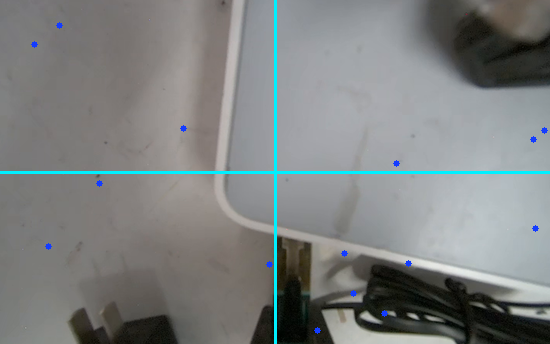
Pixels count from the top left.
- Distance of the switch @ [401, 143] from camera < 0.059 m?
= Nope.
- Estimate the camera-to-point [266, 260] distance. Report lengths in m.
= 0.097
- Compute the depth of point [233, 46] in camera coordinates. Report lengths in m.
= 0.067
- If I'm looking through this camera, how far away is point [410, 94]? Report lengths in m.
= 0.071
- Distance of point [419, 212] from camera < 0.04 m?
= Nope.
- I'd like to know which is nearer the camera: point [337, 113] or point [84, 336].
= point [337, 113]
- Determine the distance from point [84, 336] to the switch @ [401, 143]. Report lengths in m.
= 0.125
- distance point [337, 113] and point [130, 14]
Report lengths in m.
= 0.071
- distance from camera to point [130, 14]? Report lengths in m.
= 0.084
